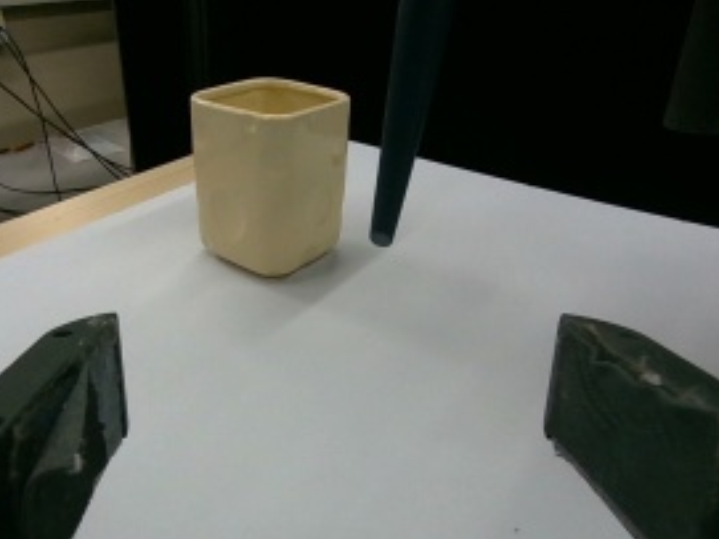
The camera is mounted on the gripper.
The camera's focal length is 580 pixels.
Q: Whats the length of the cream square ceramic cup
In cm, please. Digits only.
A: 13.7
